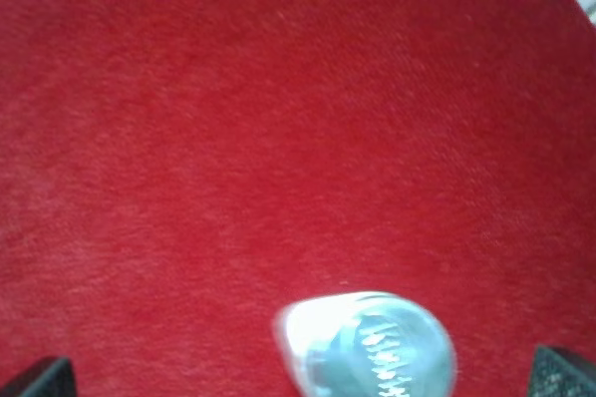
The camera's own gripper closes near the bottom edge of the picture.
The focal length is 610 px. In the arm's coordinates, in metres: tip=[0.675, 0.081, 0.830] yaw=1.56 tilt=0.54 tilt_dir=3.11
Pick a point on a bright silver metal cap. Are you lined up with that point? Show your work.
Bright silver metal cap: at (370, 358)
Spot straight below the gripper: (279, 365)
Error right in the picture ≈ 0.017 m
Error up in the picture ≈ 0.006 m
Picture right, in the arm's axes = (cos(yaw), sin(yaw)) = (cos(1.56), sin(1.56)) = (0.011, 1.000)
Picture up, in the arm's axes = (-sin(yaw), cos(yaw)) = (-1.000, 0.011)
Move = error right × picture right + error up × picture up = 0.017 × (0.011, 1.000) + 0.006 × (-1.000, 0.011) = (-0.006, 0.017) m
New position = tip + move = (0.675, 0.081) + (-0.006, 0.017) = (0.669, 0.098) m
Distance to move = √((-0.006)² + 0.017²) = 0.018 m
Lined up (within 0.02 m)? 0.018 < 0.02, so yes
